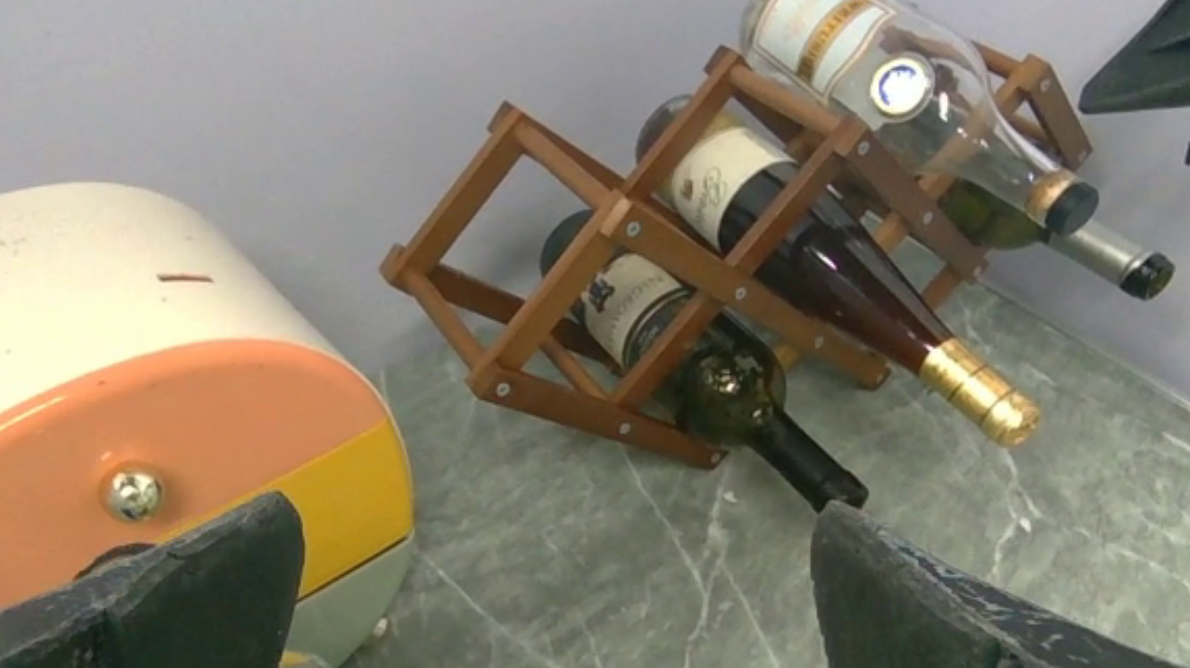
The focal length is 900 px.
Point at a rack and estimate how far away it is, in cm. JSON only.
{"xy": [846, 160], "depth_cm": 49.9}
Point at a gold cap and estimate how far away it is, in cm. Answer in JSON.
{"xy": [962, 378], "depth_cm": 48.1}
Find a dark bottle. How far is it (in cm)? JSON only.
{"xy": [724, 388], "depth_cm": 54.2}
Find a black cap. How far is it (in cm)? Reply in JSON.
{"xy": [1079, 202], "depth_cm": 46.5}
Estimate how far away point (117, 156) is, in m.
0.502
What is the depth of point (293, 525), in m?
0.145
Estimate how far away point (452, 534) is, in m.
0.583
